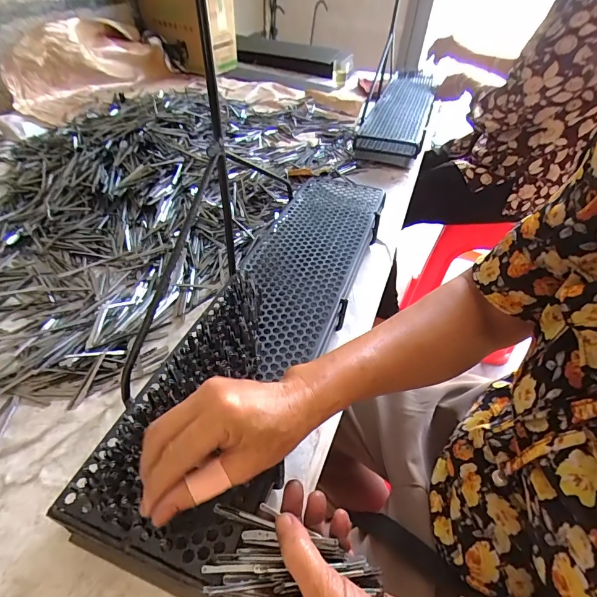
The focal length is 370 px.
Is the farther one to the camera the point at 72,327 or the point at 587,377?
the point at 72,327

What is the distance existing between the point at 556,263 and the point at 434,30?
4.571 ft

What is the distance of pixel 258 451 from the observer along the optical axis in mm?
245

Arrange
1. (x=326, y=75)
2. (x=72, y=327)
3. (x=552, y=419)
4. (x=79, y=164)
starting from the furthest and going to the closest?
(x=326, y=75) → (x=79, y=164) → (x=72, y=327) → (x=552, y=419)

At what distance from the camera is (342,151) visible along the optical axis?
92.7 centimetres

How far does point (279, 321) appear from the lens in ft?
1.397

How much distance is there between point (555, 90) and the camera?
0.779 meters

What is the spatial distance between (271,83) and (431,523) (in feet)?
4.490

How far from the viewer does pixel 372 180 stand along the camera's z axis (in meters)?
0.844

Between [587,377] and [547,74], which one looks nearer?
[587,377]

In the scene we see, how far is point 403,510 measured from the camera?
380 millimetres

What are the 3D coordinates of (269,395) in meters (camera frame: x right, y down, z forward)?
(-0.021, 0.071, 0.270)

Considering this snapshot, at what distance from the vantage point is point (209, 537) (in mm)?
263

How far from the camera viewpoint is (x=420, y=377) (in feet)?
1.099

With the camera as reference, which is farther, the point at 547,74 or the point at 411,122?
the point at 411,122

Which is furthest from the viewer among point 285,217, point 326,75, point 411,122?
point 326,75

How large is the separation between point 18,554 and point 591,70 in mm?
1148

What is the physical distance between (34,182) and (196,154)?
1.004 feet

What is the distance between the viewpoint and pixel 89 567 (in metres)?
0.301

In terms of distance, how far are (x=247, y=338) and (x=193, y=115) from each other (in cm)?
66.5

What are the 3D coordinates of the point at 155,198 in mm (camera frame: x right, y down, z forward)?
(-263, -184, 679)

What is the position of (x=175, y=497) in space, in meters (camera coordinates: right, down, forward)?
(-0.077, 0.125, 0.231)

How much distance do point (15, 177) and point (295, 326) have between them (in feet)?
2.251
